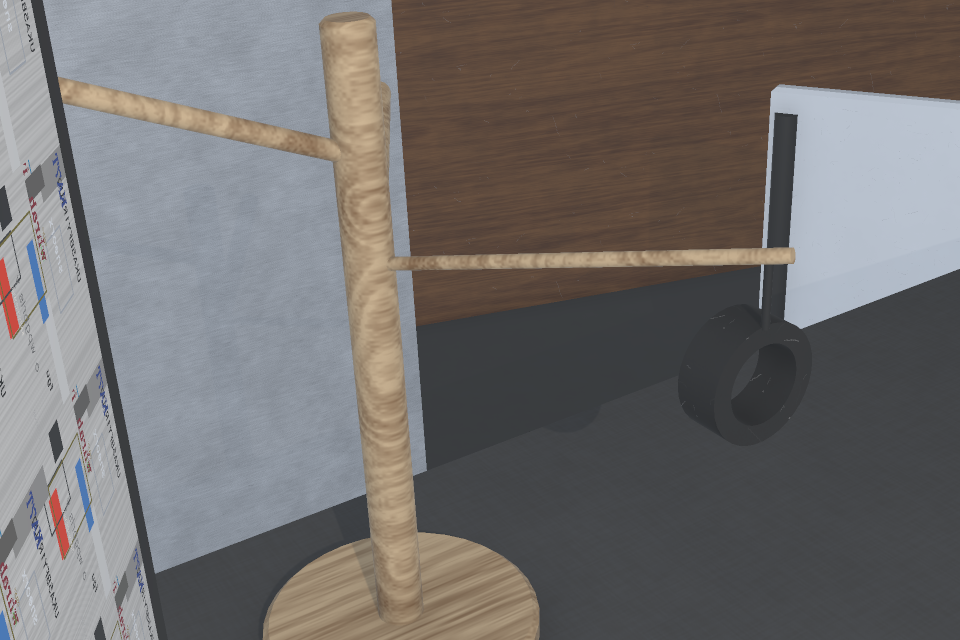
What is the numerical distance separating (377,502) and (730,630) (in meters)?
0.179

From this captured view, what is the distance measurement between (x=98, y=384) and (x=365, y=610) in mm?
319

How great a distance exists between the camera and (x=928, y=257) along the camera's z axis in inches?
59.47

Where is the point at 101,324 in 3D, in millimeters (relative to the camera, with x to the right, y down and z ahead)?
(-93, 1, 311)

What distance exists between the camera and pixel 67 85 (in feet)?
1.391

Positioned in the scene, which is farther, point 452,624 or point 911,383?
point 911,383

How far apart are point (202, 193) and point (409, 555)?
1273 mm

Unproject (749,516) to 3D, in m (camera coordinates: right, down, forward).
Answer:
(0.143, 0.104, 0.674)

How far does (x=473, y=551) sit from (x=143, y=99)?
0.296 metres

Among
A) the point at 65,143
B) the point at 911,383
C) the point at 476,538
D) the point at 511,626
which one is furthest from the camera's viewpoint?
the point at 911,383

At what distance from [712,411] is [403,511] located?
17.1cm

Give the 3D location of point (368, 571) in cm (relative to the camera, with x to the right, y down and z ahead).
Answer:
(-5.5, 12.4, 62.3)

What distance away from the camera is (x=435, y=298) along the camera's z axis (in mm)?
2886

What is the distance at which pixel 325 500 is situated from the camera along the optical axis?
2069 mm

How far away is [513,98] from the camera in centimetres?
274.1

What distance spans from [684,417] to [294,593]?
275 mm

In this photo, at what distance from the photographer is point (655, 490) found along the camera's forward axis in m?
0.700

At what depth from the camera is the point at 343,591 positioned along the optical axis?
0.610 metres

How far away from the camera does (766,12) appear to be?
283.4 centimetres

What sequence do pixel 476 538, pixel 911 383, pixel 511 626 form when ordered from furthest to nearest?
pixel 911 383, pixel 476 538, pixel 511 626

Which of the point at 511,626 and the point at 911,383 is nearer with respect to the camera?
the point at 511,626

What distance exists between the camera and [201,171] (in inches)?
68.87

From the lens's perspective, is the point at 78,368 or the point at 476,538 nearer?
the point at 78,368
